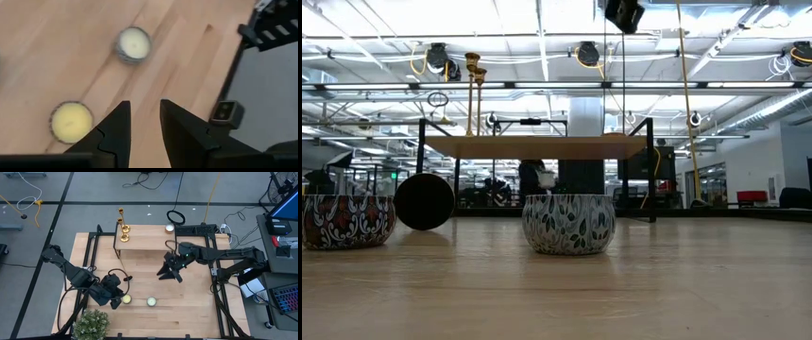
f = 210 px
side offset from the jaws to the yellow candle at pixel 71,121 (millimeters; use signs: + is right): -86
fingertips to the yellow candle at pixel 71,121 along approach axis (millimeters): 160
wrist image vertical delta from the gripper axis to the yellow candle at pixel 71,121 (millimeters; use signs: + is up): -116
